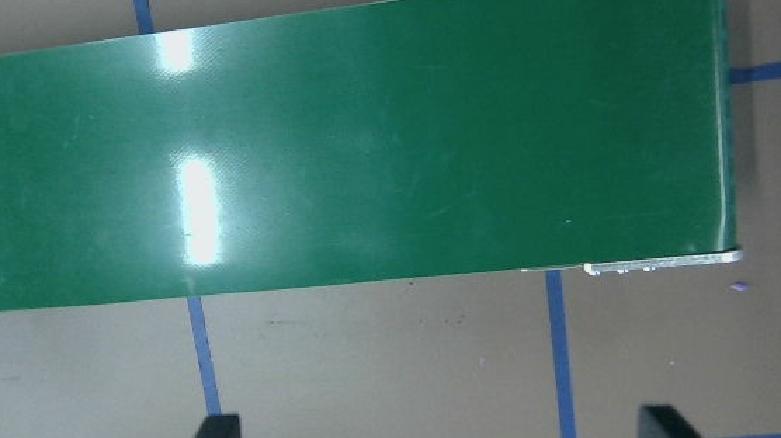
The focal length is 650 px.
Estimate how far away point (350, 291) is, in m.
0.434
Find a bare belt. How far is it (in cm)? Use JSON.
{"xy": [356, 153], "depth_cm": 34.8}
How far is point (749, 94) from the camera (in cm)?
38.5
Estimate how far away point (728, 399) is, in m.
0.416
